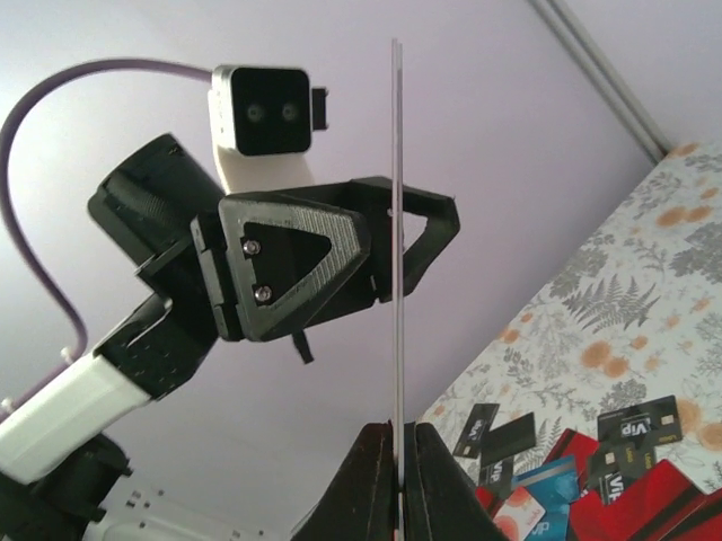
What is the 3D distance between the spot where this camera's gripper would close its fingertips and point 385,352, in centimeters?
71.6

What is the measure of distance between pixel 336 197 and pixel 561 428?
0.447 meters

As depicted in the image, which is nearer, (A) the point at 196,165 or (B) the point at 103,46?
(A) the point at 196,165

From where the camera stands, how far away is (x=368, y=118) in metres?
0.722

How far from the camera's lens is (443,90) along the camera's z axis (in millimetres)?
729

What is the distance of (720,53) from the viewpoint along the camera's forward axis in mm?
566

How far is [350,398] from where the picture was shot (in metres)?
0.813

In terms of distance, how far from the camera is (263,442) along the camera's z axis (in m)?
0.808

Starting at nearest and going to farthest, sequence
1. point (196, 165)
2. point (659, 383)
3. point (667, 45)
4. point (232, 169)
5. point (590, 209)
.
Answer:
point (232, 169), point (196, 165), point (659, 383), point (667, 45), point (590, 209)

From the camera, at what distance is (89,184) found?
0.686m

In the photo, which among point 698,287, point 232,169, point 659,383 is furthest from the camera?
point 698,287

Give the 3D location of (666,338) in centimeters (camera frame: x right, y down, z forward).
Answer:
(34.2, 7.7, 51.6)

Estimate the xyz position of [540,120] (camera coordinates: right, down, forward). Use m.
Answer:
(0.290, -0.242, 0.761)

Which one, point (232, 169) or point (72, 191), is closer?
point (232, 169)

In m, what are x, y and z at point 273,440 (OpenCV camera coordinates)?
(-0.143, 0.281, 0.809)

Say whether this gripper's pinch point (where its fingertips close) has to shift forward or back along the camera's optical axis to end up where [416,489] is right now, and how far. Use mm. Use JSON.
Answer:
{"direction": "back", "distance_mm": 27}

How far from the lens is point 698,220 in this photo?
0.602 metres

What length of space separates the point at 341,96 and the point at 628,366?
0.526m

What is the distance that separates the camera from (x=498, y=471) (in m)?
0.577

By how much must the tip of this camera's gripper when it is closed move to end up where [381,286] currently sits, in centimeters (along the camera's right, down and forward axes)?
(0.2, -2.6, 15.3)

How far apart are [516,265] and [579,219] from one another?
136 mm

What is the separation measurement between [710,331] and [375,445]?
1.773ft

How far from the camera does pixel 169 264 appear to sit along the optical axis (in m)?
0.307

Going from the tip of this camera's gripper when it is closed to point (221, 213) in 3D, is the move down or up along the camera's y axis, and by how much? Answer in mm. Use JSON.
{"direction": "up", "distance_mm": 59}

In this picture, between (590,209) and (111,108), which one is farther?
(590,209)

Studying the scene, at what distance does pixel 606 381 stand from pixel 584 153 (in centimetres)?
41.3

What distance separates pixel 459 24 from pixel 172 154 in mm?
574
